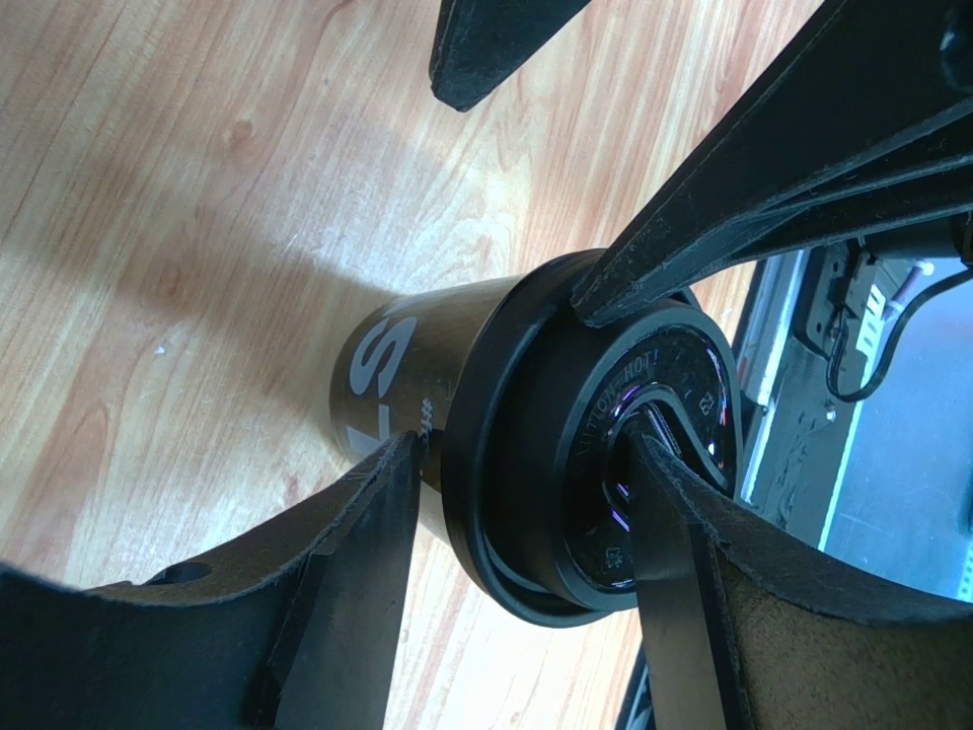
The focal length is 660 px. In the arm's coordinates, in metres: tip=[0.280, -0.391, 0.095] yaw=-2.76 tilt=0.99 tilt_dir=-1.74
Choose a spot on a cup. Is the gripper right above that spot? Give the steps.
Cup: pixel (378, 358)
Going straight down, the gripper lands at: (521, 455)
Gap right in the picture ≈ -0.012 m
Gap up in the picture ≈ 0.020 m
Picture right, in the arm's axes = (cos(yaw), sin(yaw)) = (cos(-2.76), sin(-2.76)) = (-0.928, -0.372)
Picture up, in the arm's axes = (-sin(yaw), cos(yaw)) = (0.372, -0.928)
Move = gap right × picture right + gap up × picture up = -0.012 × (-0.928, -0.372) + 0.020 × (0.372, -0.928) = (0.019, -0.014) m
Target = tip + move = (0.280, -0.391) + (0.019, -0.014) = (0.299, -0.405) m
Distance to move = √(0.019² + (-0.014)²) = 0.024 m
Lined up (within 0.02 m)? 0.024 ≥ 0.02, so no
